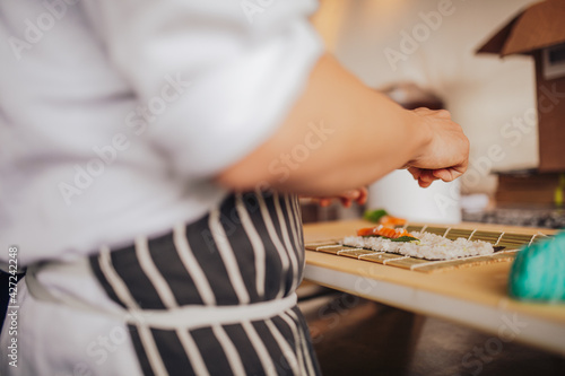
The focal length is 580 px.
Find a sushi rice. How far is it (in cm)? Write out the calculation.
Pixel: (424, 246)
Endpoints: (344, 242), (493, 250)
Apparent span = sqrt((493 - 344)^2 + (250 - 242)^2) = 149 px
Actual span ≈ 19.0 cm
Distance from the camera = focal length * actual span / apparent span = 580 * 19.0 / 149 = 74.0 cm
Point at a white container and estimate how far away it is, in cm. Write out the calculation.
Pixel: (416, 199)
Endpoints: (368, 190), (460, 207)
Apparent span = sqrt((460 - 368)^2 + (207 - 190)^2) = 94 px
Actual span ≈ 20.0 cm
Distance from the camera = focal length * actual span / apparent span = 580 * 20.0 / 94 = 123.4 cm
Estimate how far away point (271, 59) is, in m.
0.420
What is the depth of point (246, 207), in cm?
52.8
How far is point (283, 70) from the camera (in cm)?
41.8
